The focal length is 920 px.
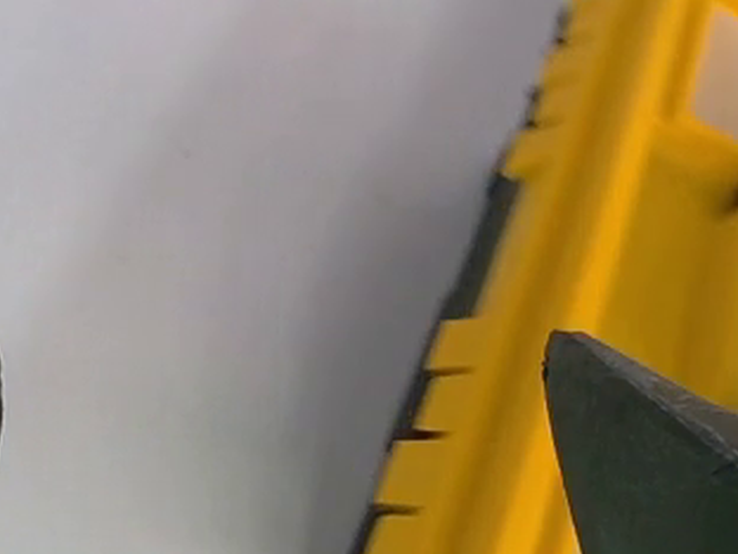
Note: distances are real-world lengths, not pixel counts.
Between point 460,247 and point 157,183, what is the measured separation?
6.86 inches

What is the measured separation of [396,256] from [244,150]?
0.339 ft

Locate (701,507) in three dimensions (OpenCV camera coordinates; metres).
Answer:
(0.035, 0.024, 0.099)

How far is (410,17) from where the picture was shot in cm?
59.4

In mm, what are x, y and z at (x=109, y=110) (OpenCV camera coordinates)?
(-142, -92, 494)

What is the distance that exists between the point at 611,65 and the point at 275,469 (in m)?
0.241

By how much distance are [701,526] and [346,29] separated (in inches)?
19.99

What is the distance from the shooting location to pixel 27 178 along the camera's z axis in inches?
18.15

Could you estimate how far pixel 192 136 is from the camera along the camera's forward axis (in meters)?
0.503

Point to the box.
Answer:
(635, 268)

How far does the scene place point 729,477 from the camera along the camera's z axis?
93mm

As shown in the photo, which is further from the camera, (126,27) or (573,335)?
(126,27)

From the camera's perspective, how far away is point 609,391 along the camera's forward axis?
0.126 m

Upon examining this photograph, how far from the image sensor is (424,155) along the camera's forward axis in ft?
1.802

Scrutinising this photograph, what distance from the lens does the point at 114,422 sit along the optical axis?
0.424 metres

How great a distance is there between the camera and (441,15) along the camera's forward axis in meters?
0.604

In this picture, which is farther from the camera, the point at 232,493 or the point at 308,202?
the point at 308,202
